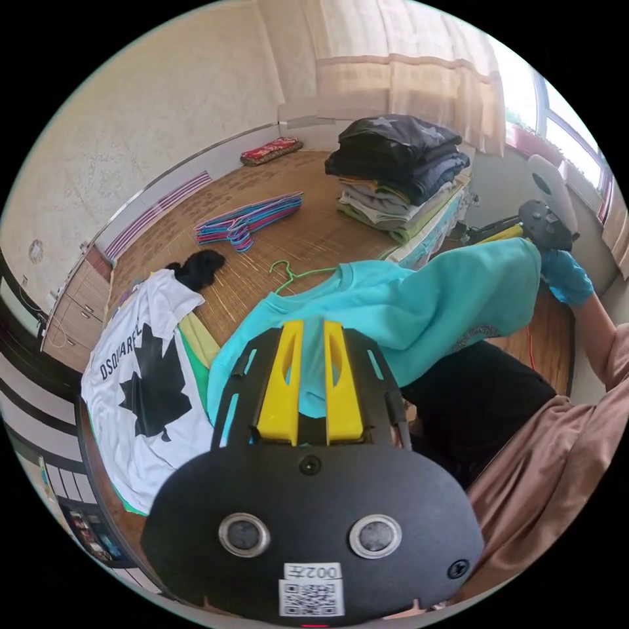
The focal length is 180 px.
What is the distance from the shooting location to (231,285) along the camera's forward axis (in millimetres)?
543

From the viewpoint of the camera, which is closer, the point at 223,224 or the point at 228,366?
the point at 228,366

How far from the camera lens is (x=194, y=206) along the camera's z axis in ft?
3.90

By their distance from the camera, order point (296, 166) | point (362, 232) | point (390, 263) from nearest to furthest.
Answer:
point (390, 263) → point (362, 232) → point (296, 166)

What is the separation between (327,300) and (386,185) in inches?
15.10

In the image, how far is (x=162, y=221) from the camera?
1257 millimetres

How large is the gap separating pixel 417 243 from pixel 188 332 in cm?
76.0

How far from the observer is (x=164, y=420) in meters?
0.28

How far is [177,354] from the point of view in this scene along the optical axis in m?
0.37

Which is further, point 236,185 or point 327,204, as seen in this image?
point 236,185

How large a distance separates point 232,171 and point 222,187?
55.2 centimetres

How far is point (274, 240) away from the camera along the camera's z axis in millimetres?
636

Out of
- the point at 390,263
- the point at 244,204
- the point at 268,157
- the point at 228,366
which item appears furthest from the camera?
the point at 268,157

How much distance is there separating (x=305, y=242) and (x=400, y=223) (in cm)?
31.9

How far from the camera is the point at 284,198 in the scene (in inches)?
25.29

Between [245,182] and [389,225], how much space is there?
131.8cm

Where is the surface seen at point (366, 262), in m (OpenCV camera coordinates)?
(0.130, -0.148, 0.456)

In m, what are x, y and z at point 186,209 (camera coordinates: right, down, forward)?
(-1.126, -0.947, 1.194)

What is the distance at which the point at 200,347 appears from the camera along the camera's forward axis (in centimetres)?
40.4

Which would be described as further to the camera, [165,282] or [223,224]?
[223,224]

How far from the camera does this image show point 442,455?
0.21 metres

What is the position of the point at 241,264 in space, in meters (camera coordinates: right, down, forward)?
(-0.259, -0.191, 0.593)

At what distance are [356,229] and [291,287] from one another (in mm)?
331
